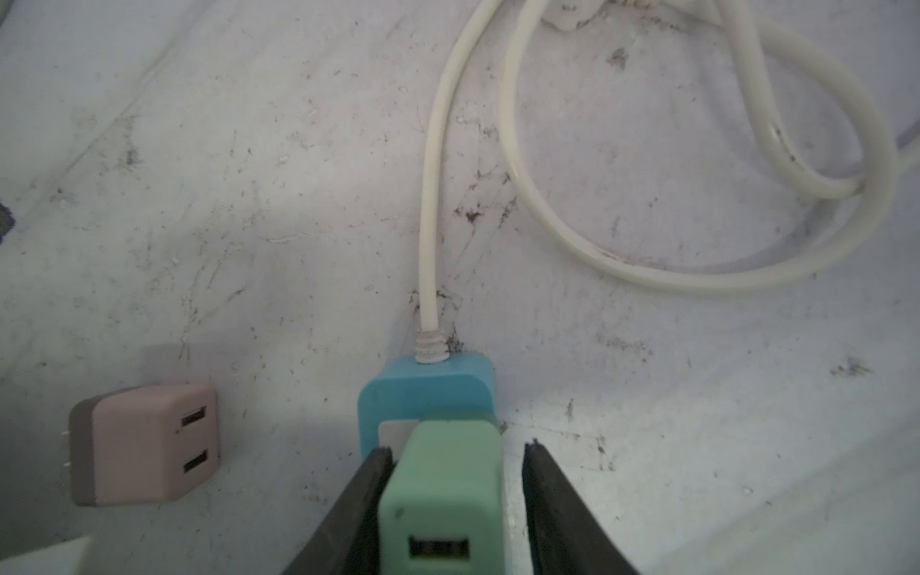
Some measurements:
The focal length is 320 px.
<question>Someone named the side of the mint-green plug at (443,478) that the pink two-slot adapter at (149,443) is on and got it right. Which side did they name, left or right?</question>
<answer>Left</answer>
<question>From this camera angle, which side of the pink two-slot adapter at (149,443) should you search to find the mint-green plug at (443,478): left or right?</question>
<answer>Right</answer>
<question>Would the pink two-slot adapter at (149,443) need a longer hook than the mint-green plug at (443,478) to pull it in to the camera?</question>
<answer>Yes</answer>
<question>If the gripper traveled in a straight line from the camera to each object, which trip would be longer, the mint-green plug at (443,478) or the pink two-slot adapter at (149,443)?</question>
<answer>The pink two-slot adapter</answer>
